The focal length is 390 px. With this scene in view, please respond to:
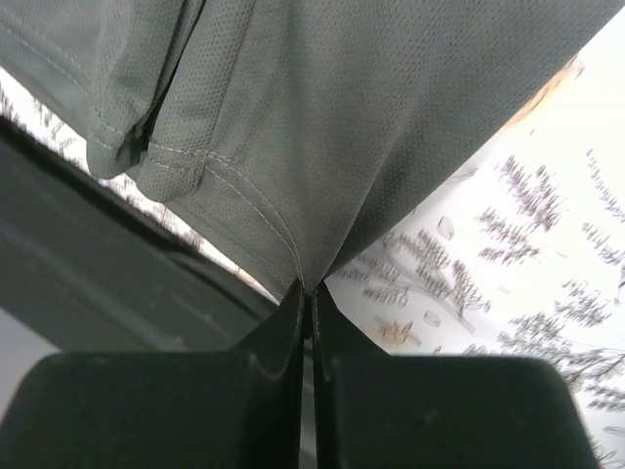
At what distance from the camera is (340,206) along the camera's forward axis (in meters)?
0.126

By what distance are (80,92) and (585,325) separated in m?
0.196

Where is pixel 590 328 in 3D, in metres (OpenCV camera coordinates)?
(0.090, 0.029, 0.124)

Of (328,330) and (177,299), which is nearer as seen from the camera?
(328,330)

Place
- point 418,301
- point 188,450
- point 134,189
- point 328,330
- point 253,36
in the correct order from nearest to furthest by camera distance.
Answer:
point 188,450 < point 328,330 < point 253,36 < point 418,301 < point 134,189

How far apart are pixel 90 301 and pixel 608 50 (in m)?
0.240

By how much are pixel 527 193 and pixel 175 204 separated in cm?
12.6

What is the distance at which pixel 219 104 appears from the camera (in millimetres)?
125

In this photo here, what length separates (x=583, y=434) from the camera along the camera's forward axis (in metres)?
0.030

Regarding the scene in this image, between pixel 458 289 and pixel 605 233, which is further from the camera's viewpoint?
pixel 458 289

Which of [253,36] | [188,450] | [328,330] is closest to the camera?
[188,450]

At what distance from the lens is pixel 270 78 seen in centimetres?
12.0

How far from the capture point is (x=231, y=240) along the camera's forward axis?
152mm

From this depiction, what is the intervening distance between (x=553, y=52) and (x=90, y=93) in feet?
0.491

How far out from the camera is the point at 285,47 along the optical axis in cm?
11.3

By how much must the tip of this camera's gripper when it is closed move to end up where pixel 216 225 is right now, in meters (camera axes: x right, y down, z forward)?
(-0.037, -0.024, 0.002)

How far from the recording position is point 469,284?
131 mm

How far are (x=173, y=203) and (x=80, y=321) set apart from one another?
120mm

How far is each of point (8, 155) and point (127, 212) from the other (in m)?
0.069

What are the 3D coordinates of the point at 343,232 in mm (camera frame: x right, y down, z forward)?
(10, -2, 128)

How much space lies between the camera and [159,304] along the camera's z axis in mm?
191

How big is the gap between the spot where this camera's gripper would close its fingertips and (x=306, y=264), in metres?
0.014

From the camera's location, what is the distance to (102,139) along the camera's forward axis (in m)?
0.137

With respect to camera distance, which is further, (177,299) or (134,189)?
(177,299)

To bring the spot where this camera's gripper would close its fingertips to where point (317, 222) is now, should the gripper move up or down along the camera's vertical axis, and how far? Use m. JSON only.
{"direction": "up", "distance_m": 0.025}

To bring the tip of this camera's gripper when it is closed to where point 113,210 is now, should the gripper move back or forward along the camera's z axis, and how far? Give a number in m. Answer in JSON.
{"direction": "forward", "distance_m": 0.024}

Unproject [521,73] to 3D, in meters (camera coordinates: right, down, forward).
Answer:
(0.054, -0.042, 0.098)
